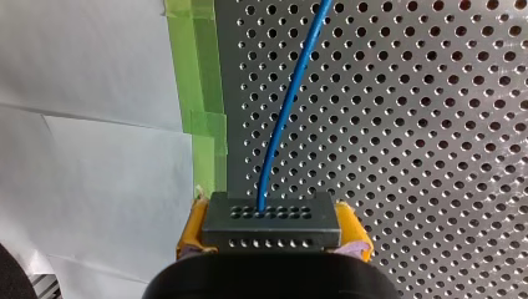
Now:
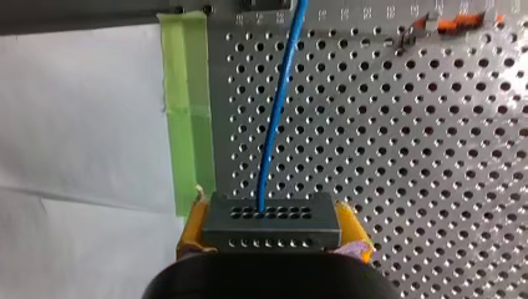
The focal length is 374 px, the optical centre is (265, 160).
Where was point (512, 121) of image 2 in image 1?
out of view
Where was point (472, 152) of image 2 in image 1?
[509, 55]
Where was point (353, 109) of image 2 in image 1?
[376, 5]
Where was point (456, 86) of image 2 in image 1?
out of view
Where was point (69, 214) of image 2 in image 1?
[73, 133]
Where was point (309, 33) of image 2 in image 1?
out of view
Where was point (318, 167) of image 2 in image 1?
[334, 76]
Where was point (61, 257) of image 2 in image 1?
[70, 177]
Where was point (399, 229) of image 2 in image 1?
[419, 144]
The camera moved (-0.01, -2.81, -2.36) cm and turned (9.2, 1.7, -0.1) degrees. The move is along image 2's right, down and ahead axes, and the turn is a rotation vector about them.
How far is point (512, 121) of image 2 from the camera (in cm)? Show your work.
Match in image 1: out of view, so can't triangulate
Depth ~ 33.8 cm
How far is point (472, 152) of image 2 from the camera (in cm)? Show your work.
Match in image 1: (509, 55)
Lens distortion: small
With the camera's turn undone = (509, 55) rotated by (-9.2, -1.7, 0.1) degrees = (486, 119)
Parallax in y = 119 - 152 = -33 px
Pixels from centre = 119 - 160 = -41 px
Depth = (focal length * move down - pixels from centre * move ahead) / parallax = (374 * (-2.81) - (-41) * (-2.36)) / (-33) = (-1050.94 - 96.76) / (-33) = -1147.7 / (-33) = 34.8 cm
